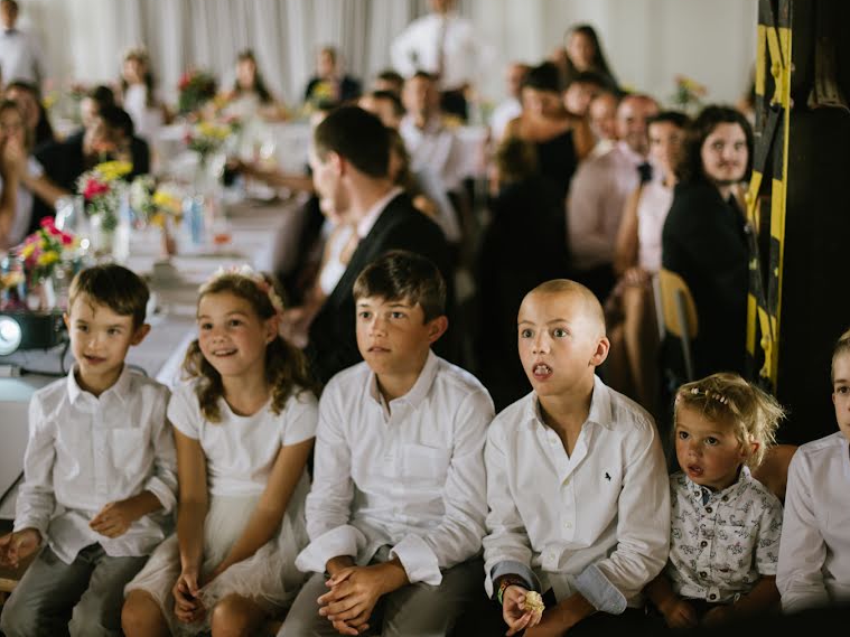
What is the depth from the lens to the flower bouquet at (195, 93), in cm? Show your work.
Opposite edges: (195, 69), (195, 112)
True span across the view ≈ 31.2 cm
Span in pixels = 112 - 69 = 43 px
Focal length ≈ 1100 px
Distance from the camera = focal length · true span / span in pixels = 1100 · 31.2 / 43 = 798.1 cm
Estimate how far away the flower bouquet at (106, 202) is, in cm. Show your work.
Opposite edges: (119, 160), (97, 255)
True span across the view ≈ 34.4 cm
Span in pixels = √((119 - 97)² + (255 - 160)²) = 98 px
Distance from the camera = focal length · true span / span in pixels = 1100 · 34.4 / 98 = 386.1 cm
